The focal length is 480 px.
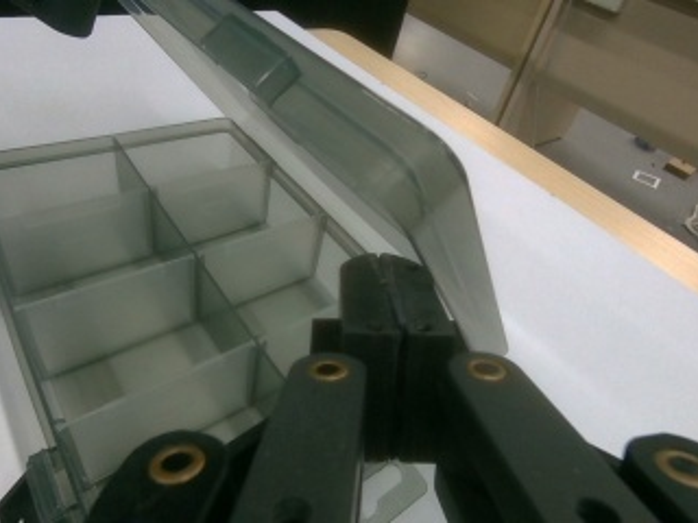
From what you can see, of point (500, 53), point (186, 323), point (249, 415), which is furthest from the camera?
point (500, 53)

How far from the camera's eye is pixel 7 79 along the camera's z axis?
0.328 metres

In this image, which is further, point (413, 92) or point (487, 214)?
point (413, 92)

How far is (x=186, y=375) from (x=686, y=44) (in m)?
1.537

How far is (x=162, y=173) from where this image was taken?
25.7cm

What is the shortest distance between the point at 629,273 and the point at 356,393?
30.1cm

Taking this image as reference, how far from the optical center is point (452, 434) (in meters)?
0.070

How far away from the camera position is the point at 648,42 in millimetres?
1288

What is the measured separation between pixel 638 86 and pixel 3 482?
63.54 inches

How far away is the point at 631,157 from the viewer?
2.046 m

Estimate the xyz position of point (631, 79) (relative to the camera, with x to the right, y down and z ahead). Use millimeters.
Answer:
(796, -514, 1352)

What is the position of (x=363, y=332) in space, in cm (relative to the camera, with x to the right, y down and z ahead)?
(0.2, 1.2, 7.8)

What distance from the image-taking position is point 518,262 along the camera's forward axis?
0.293 meters

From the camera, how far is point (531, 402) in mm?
64

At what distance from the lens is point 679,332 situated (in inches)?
10.82

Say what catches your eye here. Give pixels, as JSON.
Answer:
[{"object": "raised lid", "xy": [330, 120]}]

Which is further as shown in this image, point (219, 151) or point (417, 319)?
point (219, 151)
